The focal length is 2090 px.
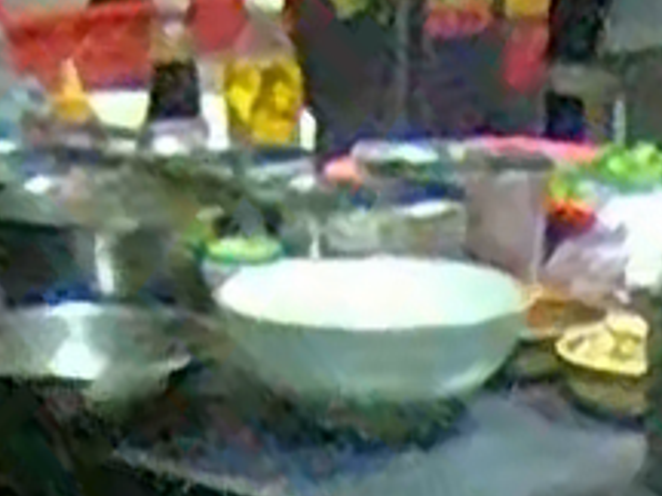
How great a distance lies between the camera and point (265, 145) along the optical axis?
68.57 inches

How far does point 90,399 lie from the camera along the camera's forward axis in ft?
4.356

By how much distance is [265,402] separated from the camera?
131.9cm

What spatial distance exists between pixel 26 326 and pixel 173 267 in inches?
4.36

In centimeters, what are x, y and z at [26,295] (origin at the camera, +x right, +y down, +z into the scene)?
(-21.1, 3.3, 144.6)

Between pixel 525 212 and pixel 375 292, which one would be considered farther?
pixel 525 212

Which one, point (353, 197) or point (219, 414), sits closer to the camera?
point (219, 414)

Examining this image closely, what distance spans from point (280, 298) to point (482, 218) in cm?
24.1

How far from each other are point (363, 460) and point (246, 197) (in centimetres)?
30.9

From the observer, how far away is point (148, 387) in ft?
4.386

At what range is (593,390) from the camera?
131.5 centimetres

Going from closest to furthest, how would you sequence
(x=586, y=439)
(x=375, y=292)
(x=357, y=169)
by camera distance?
(x=586, y=439)
(x=375, y=292)
(x=357, y=169)

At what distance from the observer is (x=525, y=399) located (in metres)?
1.316

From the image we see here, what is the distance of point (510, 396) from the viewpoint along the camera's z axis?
132.3 centimetres

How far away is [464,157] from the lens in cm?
167.1

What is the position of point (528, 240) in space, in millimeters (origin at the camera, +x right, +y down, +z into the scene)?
(151, -6, 1599)

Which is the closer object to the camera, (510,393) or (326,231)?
(510,393)

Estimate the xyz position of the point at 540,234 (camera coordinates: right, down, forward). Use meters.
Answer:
(0.162, -0.011, 1.613)

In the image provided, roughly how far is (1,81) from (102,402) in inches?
27.67

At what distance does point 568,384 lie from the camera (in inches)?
52.12

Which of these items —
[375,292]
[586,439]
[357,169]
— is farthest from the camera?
[357,169]

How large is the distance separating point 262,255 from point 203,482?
0.692 ft
